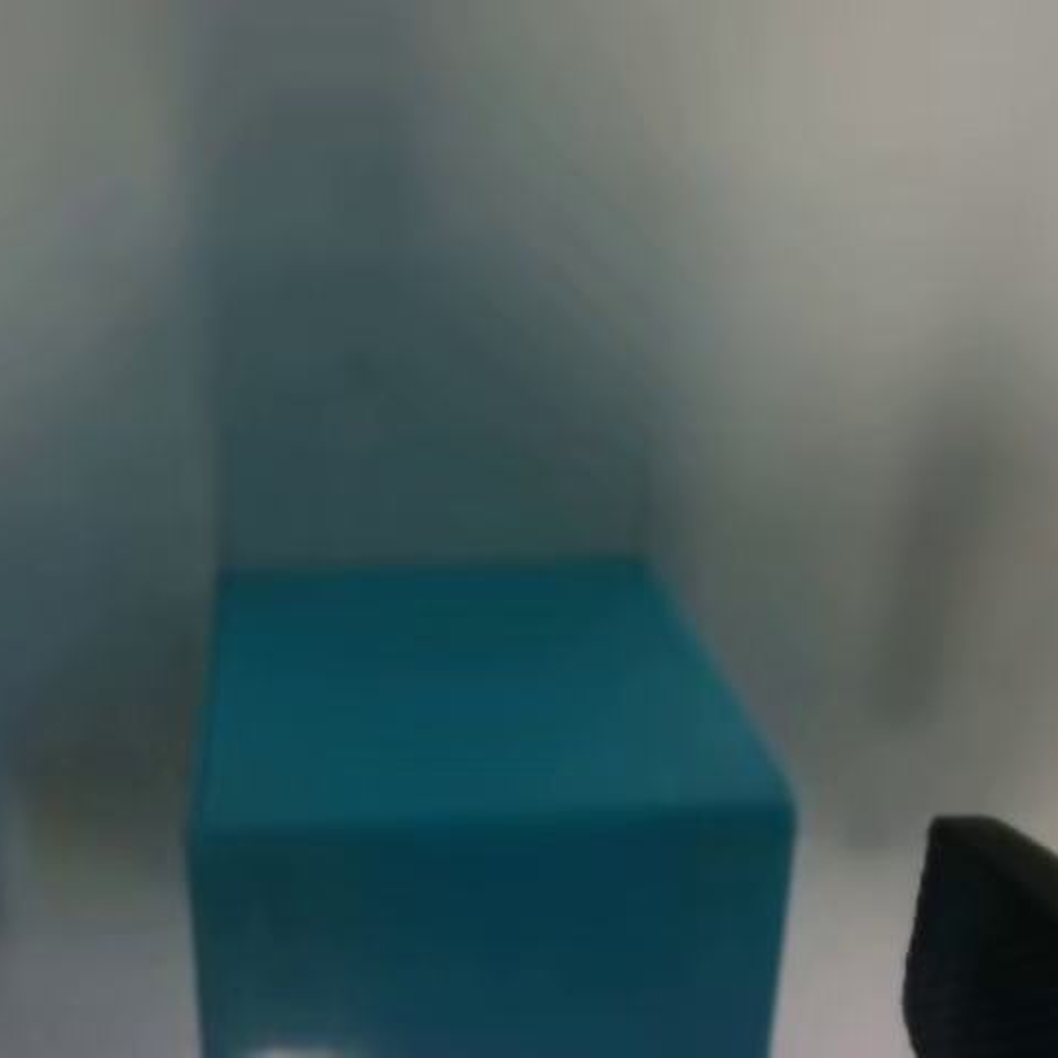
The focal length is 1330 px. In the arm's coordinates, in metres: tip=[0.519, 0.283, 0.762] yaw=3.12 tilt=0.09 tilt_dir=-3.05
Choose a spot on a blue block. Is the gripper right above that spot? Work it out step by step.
Blue block: pixel (490, 827)
Where the gripper would land: (463, 863)
Error right in the picture ≈ 0.000 m
Error up in the picture ≈ 0.020 m
Picture right, in the arm's axes = (cos(yaw), sin(yaw)) = (cos(3.12), sin(3.12)) = (-1.000, 0.022)
Picture up, in the arm's axes = (-sin(yaw), cos(yaw)) = (-0.022, -1.000)
Move = error right × picture right + error up × picture up = 0.000 × (-1.000, 0.022) + 0.020 × (-0.022, -1.000) = (0.000, -0.020) m
New position = tip + move = (0.519, 0.283) + (0.000, -0.020) = (0.519, 0.263) m
Length of the move = √(0.000² + (-0.020)²) = 0.02000 m
Lined up (within 0.02 m)? 0.02000 ≥ 0.02, so no
